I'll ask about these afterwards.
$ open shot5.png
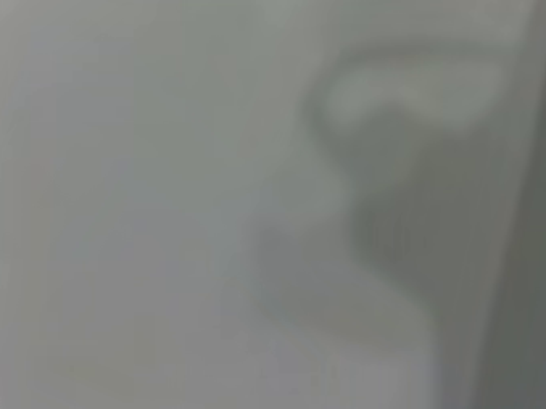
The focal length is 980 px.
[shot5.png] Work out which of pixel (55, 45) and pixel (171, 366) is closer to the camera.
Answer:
Pixel (171, 366), it seems.
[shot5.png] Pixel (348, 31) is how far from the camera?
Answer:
Roughly 338 millimeters from the viewpoint.
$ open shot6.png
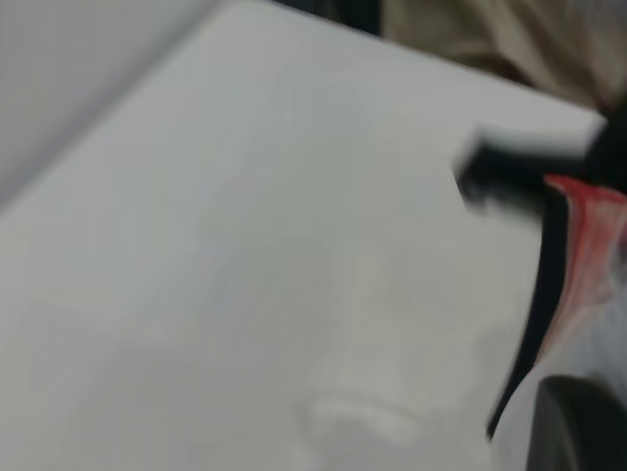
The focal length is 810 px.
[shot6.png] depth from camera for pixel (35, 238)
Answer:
Roughly 490 millimeters from the viewpoint.
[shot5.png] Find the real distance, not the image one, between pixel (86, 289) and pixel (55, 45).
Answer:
Roughly 90 millimeters in a straight line.
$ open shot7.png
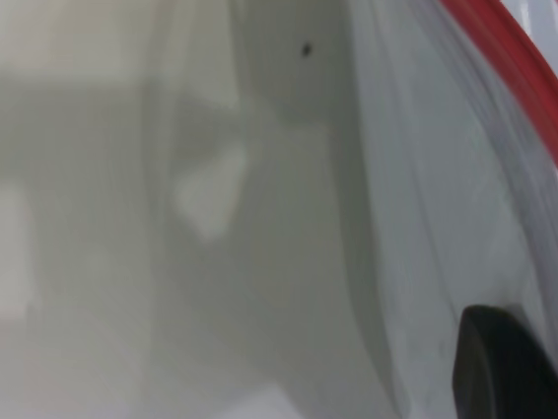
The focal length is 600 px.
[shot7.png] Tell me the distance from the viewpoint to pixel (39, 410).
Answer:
It's about 210 millimeters away.
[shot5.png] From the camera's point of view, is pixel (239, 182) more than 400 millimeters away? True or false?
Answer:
False
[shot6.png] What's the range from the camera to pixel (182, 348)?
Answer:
Around 449 millimeters.
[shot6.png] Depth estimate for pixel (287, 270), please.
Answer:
518 millimeters, roughly.
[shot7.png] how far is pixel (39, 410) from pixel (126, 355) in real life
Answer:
Close to 33 millimeters.
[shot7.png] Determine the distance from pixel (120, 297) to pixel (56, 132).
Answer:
Around 62 millimeters, point to point.
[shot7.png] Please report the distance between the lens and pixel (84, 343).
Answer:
214 millimeters, roughly.
